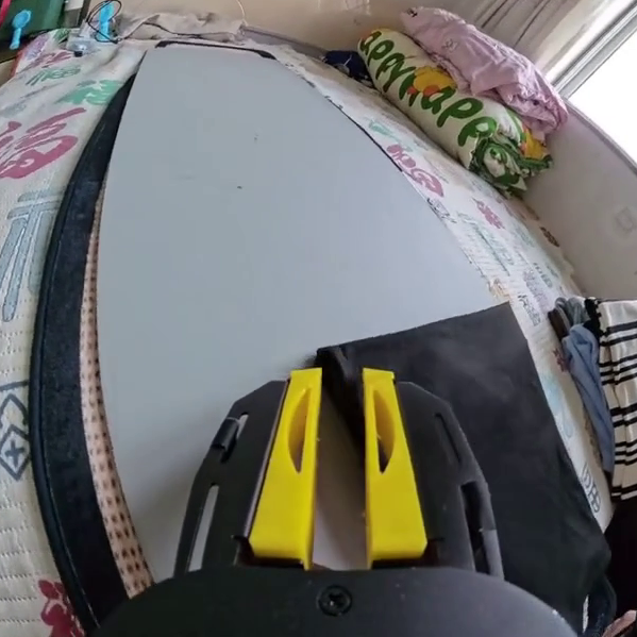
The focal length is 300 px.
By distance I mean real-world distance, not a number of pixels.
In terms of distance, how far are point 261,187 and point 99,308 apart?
0.27 metres

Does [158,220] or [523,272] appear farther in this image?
[523,272]

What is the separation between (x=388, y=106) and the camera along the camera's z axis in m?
1.32

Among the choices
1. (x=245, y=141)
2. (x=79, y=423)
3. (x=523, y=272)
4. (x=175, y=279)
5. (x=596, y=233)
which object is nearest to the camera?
(x=79, y=423)

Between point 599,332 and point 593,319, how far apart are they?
0.04m

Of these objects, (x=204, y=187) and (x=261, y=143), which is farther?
(x=261, y=143)

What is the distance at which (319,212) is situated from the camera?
40.9 cm

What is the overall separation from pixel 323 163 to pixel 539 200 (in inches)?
64.67

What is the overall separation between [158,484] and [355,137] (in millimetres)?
794

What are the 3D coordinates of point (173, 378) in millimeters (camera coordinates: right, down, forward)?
(-112, 42, 213)

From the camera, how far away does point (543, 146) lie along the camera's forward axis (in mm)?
1242

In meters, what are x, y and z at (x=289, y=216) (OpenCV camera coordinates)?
(-0.038, -0.132, 0.379)

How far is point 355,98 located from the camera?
3.691ft

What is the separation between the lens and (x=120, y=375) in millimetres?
197

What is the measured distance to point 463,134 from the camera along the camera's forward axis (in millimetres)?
1118

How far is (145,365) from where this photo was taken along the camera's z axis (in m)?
0.21

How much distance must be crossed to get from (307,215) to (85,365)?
12.28 inches

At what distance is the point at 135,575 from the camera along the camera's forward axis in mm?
125

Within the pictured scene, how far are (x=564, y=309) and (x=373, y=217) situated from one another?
1.876 feet

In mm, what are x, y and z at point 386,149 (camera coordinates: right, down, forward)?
(180, -480, 767)

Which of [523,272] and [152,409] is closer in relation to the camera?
[152,409]

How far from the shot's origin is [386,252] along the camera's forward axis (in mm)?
413

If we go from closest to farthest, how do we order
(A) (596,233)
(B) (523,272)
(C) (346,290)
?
(C) (346,290) < (B) (523,272) < (A) (596,233)
